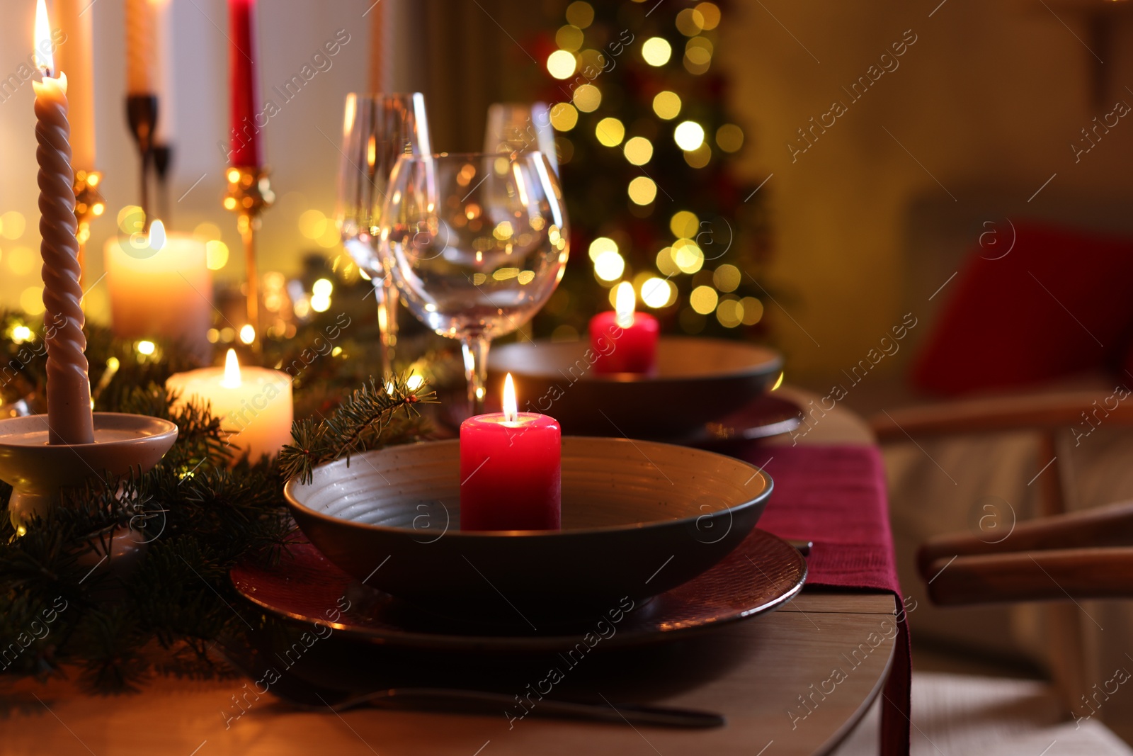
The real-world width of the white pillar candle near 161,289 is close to 78 millimetres.
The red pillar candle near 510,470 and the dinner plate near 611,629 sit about 98 millimetres from each other.
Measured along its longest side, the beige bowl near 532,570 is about 203 millimetres.
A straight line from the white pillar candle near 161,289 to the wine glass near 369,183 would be 178 millimetres long.
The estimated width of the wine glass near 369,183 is 60 millimetres.
